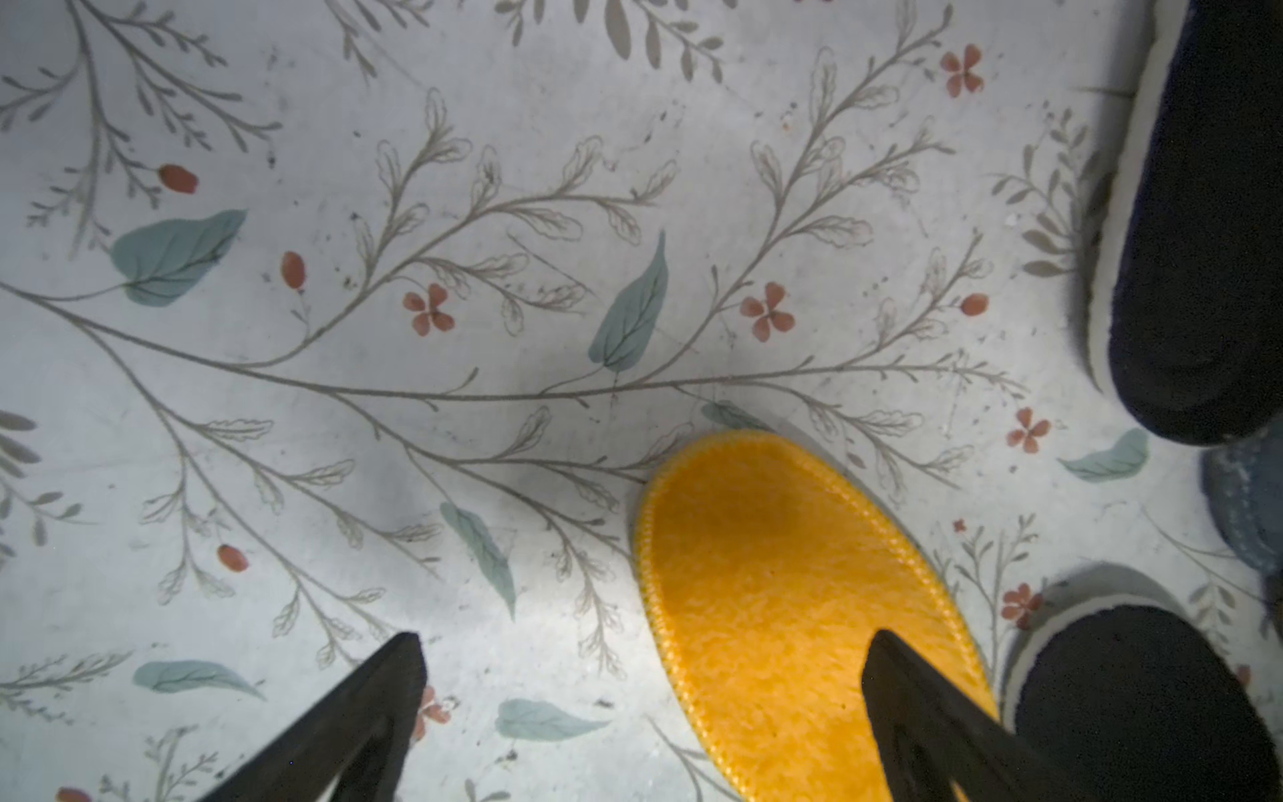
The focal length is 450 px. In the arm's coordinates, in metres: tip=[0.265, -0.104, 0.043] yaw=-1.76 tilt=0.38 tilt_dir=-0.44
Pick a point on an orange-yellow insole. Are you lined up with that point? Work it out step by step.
Orange-yellow insole: at (777, 566)
Going straight down, the gripper lands at: (632, 587)
Error right in the image ≈ 0.040 m
Error up in the image ≈ 0.006 m
Image right, in the arm's axes = (cos(yaw), sin(yaw)) = (cos(-1.76), sin(-1.76)) = (-0.188, -0.982)
Image up, in the arm's axes = (-sin(yaw), cos(yaw)) = (0.982, -0.188)
Move = error right · image right + error up · image up = 0.040 · (-0.188, -0.982) + 0.006 · (0.982, -0.188) = (-0.002, -0.040) m
New position = tip + move = (0.265, -0.104) + (-0.002, -0.040) = (0.263, -0.144) m
Length of the move = √((-0.002)² + (-0.040)²) = 0.040 m
Lined up (within 0.02 m)? 0.040 ≥ 0.02, so no
